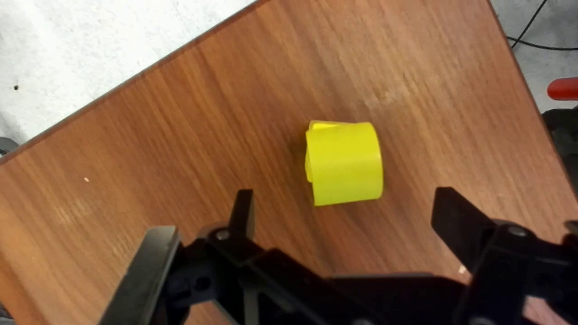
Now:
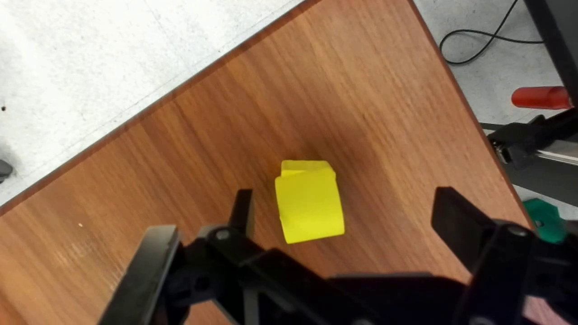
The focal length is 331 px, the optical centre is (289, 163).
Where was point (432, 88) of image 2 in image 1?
[482, 47]
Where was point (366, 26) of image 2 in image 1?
out of view
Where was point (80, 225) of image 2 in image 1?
[86, 179]
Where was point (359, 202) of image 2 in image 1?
[392, 172]
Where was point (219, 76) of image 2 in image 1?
[247, 22]
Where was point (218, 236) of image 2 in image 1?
on the gripper
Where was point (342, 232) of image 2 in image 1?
[377, 196]
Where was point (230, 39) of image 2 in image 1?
hidden
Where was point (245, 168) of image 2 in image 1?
[269, 127]
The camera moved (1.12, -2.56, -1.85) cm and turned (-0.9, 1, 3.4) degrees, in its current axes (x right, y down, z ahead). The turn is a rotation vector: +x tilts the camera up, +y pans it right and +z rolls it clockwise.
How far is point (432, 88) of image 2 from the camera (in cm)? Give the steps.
Match in image 1: (482, 47)
Lens distortion: small
With the camera's turn undone = (482, 47) rotated by (0.9, -1, -3.4) degrees = (468, 31)
Shift in y = 31 - 88 = -57 px
Pixels from centre = 31 - 163 = -132 px
Depth = (focal length * move down - pixels from centre * move ahead) / shift = (331 * (-2.56) - (-132) * (-1.85)) / (-57) = (-847.36 - 244.2) / (-57) = -1091.56 / (-57) = 19.2 cm
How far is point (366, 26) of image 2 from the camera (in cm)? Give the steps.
Match in image 1: out of view, so can't triangulate
Depth ≈ 18.8 cm
